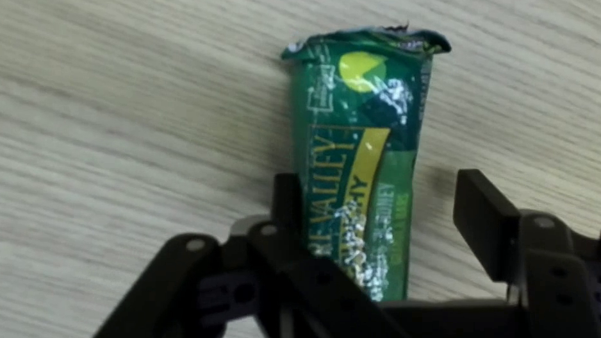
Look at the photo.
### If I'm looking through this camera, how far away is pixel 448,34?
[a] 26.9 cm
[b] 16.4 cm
[b] 16.4 cm

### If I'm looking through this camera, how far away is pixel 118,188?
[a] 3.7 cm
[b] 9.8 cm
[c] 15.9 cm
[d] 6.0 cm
[c] 15.9 cm

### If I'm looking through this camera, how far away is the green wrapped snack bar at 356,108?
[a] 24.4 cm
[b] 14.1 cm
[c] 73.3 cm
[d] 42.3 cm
[b] 14.1 cm

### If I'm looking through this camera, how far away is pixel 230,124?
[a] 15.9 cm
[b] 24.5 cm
[a] 15.9 cm

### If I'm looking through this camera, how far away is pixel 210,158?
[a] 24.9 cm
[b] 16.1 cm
[b] 16.1 cm

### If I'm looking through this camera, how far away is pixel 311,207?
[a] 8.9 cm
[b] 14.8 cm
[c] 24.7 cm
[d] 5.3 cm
[b] 14.8 cm

